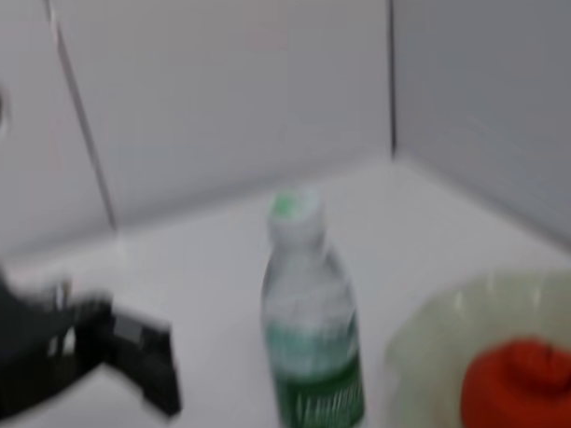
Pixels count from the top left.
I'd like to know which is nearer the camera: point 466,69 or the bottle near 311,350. bottle near 311,350
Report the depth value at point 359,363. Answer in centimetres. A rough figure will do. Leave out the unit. 36
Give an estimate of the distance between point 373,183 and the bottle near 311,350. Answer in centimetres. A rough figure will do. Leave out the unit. 48
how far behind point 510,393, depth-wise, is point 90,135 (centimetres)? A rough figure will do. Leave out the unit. 36
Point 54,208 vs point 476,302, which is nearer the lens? point 476,302
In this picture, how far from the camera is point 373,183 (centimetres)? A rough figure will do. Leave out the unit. 78
